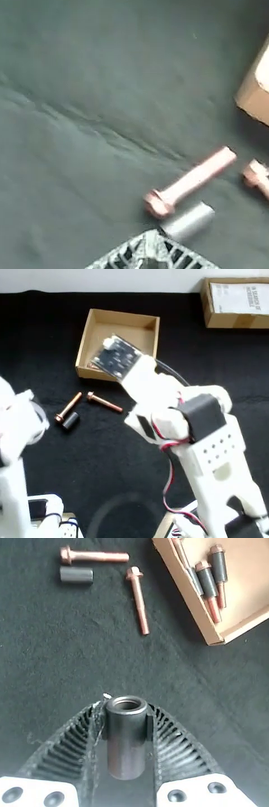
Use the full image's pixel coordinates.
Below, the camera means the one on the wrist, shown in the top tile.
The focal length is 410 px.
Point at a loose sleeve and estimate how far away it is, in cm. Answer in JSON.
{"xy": [189, 219], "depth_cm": 26.1}
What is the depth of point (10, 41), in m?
0.263
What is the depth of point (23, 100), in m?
0.260
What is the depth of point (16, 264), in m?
0.245
